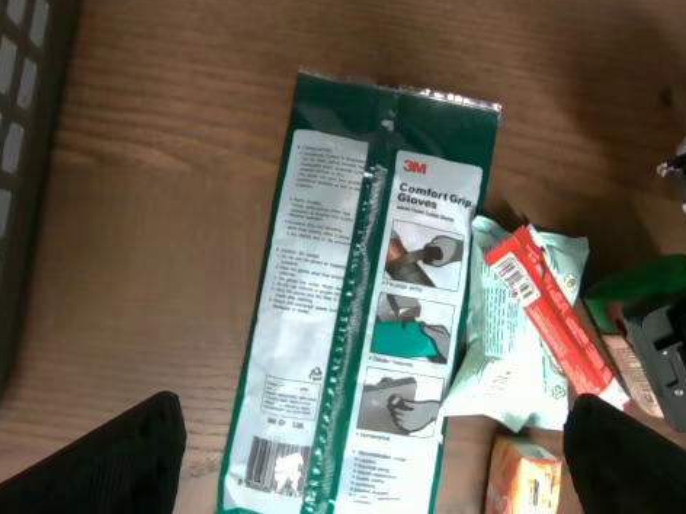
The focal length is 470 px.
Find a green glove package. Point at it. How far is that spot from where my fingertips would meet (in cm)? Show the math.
Where the fingertips would meet: pixel (367, 421), depth ≈ 9.5 cm
Green glove package: pixel (333, 449), depth ≈ 28.8 cm
Ahead = object depth - fingertip depth = 28.8 - 9.5 = 19.3 cm
Right of the fingertips ≈ -2.2 cm
Down from the fingertips ≈ 8.6 cm
Straight-line distance = sqrt(ahead^2 + right^2 + down^2) = sqrt(19.3^2 + (-2.2)^2 + 8.6^2) = 21.2 cm
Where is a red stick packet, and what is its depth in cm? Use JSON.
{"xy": [518, 264], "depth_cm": 28.4}
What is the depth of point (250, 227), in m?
0.310
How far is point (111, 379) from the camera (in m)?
0.295
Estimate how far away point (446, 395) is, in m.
0.300
